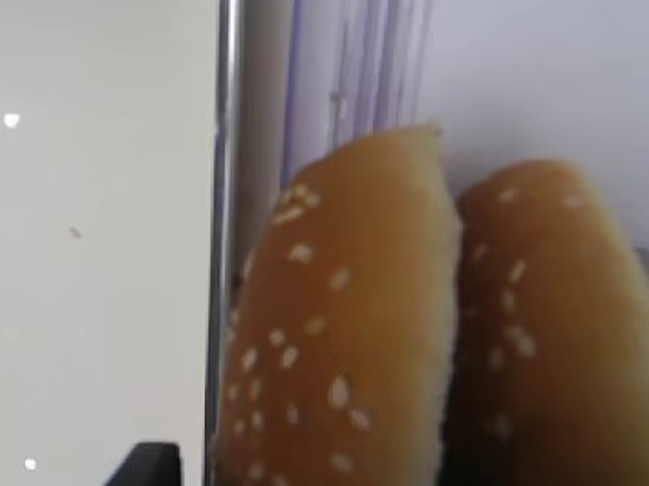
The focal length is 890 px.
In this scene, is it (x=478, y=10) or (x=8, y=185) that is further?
(x=8, y=185)

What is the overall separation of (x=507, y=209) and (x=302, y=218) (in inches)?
1.11

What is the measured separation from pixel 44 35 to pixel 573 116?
0.11m

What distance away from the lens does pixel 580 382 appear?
100mm

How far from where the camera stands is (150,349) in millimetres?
209

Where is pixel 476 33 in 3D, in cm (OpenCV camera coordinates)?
(2.7, -3.7, 16.0)

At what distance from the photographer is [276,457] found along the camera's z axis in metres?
0.10

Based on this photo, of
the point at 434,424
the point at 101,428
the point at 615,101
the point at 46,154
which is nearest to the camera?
the point at 434,424

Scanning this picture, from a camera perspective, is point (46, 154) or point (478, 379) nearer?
point (478, 379)

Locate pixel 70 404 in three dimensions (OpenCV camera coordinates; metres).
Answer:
(-0.064, 0.041, 0.223)

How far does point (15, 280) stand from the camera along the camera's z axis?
0.21 meters

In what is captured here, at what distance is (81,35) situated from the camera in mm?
185

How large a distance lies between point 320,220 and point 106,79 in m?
0.10

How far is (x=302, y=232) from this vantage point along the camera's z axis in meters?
0.11

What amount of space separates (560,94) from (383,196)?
0.07 m

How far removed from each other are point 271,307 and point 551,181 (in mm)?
43

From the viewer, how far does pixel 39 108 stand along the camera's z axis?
0.20 metres

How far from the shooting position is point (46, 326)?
0.710ft

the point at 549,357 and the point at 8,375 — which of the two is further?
the point at 8,375

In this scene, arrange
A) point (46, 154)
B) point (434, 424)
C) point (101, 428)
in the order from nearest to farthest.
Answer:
point (434, 424)
point (46, 154)
point (101, 428)

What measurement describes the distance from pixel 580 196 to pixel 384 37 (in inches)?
2.44

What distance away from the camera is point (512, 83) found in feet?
0.53

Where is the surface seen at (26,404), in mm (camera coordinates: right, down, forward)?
(-77, 42, 228)
